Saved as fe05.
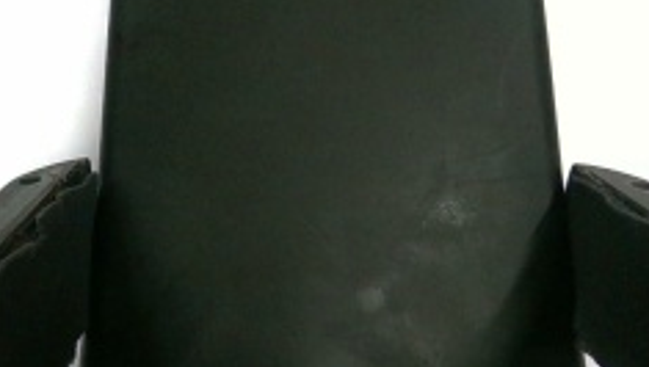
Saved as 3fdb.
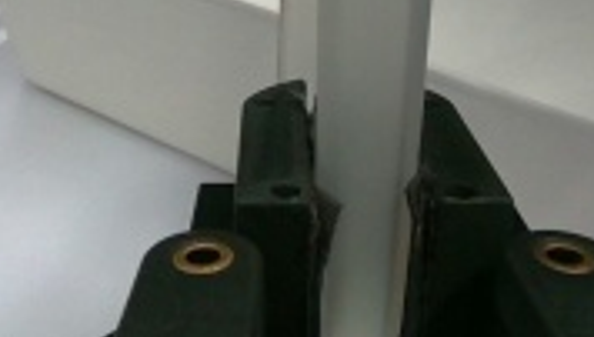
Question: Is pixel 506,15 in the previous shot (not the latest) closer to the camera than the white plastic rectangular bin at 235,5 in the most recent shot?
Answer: Yes

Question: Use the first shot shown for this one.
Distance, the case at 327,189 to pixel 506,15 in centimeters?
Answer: 4.2 cm

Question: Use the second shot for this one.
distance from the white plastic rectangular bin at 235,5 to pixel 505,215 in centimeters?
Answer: 17.5 cm

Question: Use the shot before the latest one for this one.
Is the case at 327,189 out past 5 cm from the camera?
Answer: Yes

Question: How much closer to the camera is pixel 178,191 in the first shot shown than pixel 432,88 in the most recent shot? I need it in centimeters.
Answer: 12.1 cm

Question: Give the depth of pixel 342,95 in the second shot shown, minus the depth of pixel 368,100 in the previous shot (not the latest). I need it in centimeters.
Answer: -2.2 cm

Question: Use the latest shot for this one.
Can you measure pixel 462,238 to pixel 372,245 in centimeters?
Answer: 1.0 cm

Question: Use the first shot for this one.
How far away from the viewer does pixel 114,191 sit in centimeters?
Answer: 9.6 cm

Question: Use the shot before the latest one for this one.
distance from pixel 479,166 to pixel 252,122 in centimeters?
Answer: 3.6 cm

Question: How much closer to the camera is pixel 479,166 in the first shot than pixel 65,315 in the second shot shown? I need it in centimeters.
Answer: 16.6 cm

